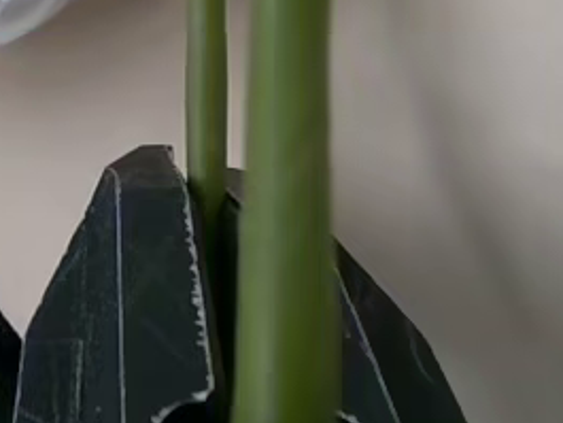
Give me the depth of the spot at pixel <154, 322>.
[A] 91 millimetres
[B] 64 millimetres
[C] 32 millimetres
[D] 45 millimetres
B
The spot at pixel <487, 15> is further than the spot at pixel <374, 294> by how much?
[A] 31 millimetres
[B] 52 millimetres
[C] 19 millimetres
A
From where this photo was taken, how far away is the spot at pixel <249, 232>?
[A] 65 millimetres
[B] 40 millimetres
A
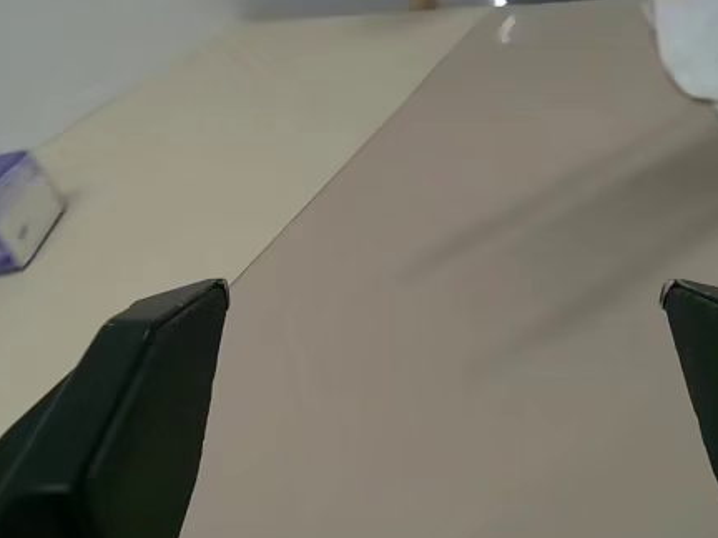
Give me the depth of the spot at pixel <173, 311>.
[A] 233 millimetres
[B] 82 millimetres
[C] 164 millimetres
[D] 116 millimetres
B
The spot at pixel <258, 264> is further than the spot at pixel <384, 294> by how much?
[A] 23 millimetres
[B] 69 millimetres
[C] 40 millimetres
B
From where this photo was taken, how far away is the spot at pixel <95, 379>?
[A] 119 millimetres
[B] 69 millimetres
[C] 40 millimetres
B
